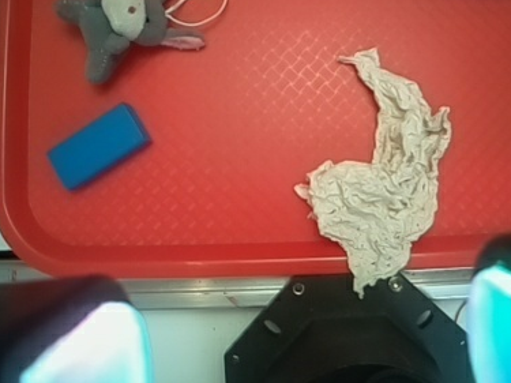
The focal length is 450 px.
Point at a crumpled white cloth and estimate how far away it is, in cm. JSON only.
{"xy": [383, 171], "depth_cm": 27.9}
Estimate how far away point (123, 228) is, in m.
0.282
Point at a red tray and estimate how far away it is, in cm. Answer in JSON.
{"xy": [29, 15], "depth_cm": 28.9}
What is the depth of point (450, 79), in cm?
29.6
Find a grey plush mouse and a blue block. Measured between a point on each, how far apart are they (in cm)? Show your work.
Grey plush mouse: at (124, 21), depth ≈ 26.6 cm
Blue block: at (98, 145), depth ≈ 27.7 cm
Gap across the image ≈ 7.7 cm
Depth gap = 27.7 - 26.6 = 1.1 cm
Straight-line distance = sqrt(gap across the image^2 + depth gap^2) = sqrt(7.7^2 + 1.1^2) = 7.8 cm
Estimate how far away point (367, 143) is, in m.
0.290
